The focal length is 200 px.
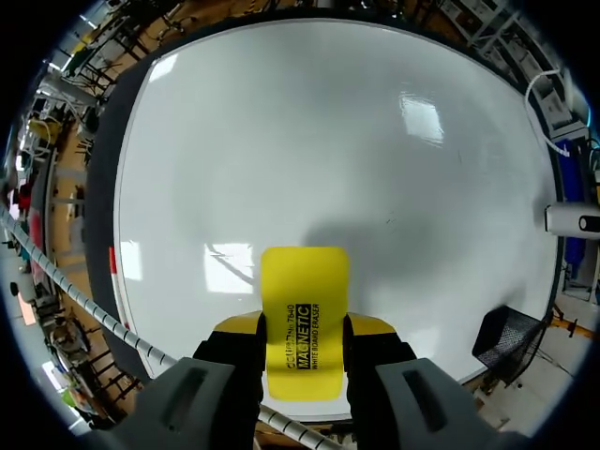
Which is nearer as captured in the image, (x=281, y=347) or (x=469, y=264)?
(x=281, y=347)

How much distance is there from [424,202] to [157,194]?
0.944 ft

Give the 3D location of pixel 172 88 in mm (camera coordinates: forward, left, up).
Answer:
(176, 187, 198)

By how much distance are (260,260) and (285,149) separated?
0.343 ft

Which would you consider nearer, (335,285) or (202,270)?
(335,285)

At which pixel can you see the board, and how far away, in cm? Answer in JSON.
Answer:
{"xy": [327, 142], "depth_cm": 17.2}

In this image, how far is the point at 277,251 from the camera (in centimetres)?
9.7

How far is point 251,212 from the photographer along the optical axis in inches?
6.86

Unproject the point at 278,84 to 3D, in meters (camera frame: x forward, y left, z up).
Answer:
(0.172, 0.028, 0.157)

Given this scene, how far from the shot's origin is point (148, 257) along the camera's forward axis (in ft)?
0.582

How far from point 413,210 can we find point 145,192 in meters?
0.298

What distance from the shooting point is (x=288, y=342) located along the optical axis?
9.1cm

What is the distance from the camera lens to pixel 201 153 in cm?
17.5

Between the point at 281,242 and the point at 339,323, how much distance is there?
9.7 cm

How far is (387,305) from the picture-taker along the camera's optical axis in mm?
172

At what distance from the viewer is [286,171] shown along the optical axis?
173mm

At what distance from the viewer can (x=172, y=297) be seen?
0.582 ft

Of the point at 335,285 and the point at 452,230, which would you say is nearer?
the point at 335,285
